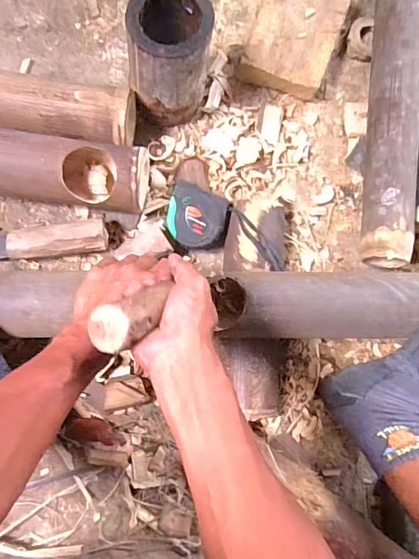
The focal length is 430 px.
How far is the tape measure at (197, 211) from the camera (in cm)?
58.4
